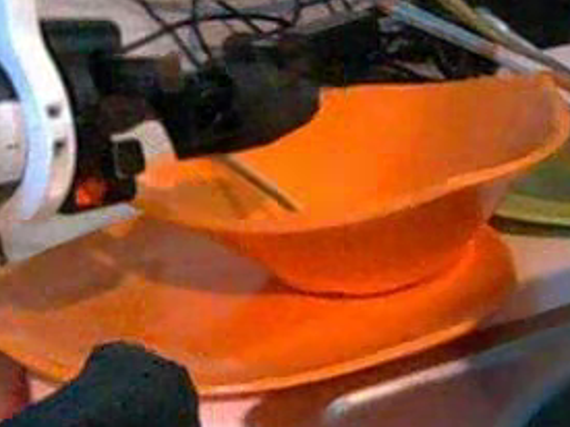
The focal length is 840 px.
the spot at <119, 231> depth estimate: 444 millimeters
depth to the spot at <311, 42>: 644 millimeters
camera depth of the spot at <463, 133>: 399 millimeters
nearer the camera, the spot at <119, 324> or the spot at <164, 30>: The spot at <119, 324>
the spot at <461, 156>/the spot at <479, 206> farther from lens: The spot at <461, 156>
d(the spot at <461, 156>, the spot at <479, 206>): 97 millimeters
